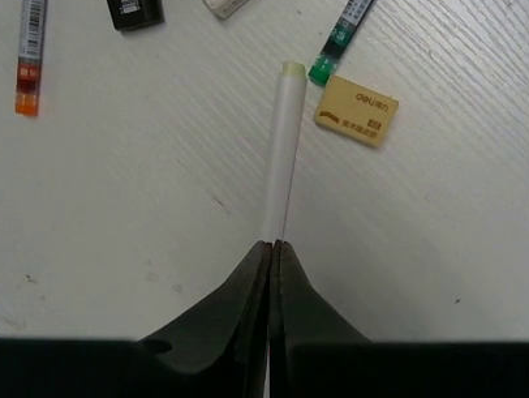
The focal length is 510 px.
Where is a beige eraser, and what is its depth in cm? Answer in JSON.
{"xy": [356, 111], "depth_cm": 22.3}
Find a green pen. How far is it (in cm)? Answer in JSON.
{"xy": [348, 26], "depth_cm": 22.1}
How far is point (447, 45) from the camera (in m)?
0.221
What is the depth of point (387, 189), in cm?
23.7
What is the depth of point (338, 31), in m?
0.222
